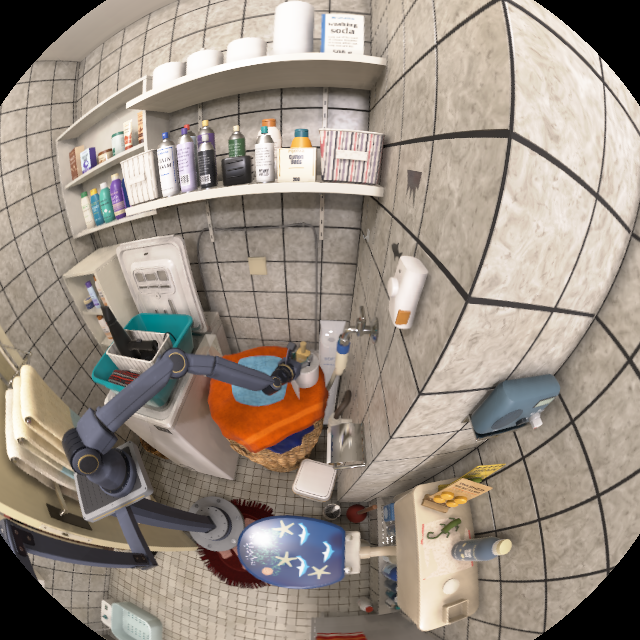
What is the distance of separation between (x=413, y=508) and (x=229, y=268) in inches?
43.28

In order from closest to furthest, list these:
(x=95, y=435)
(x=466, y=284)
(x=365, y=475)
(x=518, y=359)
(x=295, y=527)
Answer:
1. (x=466, y=284)
2. (x=518, y=359)
3. (x=95, y=435)
4. (x=365, y=475)
5. (x=295, y=527)

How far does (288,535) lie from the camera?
24.94 inches

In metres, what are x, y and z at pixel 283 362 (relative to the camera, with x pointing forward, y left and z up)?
(0.744, 0.119, -0.139)

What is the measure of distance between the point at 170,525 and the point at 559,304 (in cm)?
122.9

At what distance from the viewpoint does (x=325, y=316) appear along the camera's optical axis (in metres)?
1.10

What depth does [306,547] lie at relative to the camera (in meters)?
0.59

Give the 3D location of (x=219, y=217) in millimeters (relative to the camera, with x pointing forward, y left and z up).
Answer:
(804, 401, 409)

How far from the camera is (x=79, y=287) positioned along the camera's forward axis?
2.402 ft

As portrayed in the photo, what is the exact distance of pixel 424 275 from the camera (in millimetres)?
264

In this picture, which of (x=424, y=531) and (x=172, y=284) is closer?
(x=424, y=531)

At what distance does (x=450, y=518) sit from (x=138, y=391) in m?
0.81

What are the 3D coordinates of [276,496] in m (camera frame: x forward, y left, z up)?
(1.087, 0.259, -1.051)

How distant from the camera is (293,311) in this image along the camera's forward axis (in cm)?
109.0

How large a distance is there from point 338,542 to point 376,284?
38.22 inches

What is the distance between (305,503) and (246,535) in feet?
1.77

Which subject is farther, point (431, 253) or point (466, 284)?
point (431, 253)

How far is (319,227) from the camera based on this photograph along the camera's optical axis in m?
0.82

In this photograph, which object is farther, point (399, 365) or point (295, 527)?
point (295, 527)

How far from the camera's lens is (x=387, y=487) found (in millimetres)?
737

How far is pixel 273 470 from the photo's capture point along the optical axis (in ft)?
3.96

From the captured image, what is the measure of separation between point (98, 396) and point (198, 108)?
152.7cm

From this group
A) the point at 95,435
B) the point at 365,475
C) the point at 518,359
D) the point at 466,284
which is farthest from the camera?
the point at 365,475
